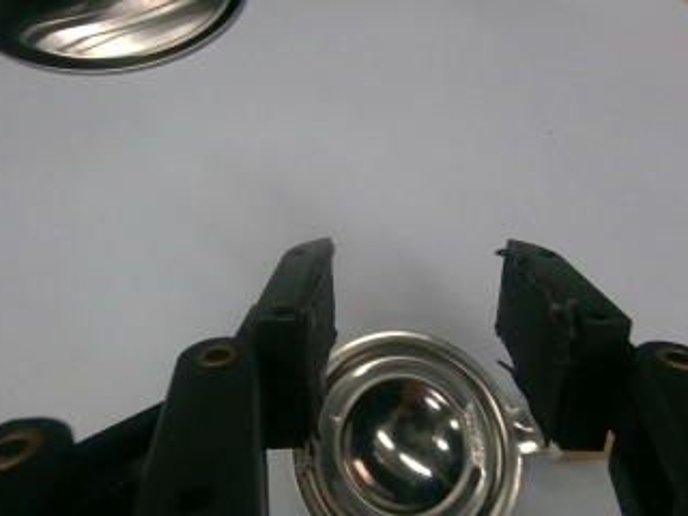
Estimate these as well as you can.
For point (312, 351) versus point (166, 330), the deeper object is point (166, 330).
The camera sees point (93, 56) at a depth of 24.0 cm.
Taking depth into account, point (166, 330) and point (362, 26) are 19.7 cm apart.
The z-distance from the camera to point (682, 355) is 6.7 cm.
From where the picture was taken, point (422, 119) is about 23.4 cm away.
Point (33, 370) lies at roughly 16.8 cm from the camera.
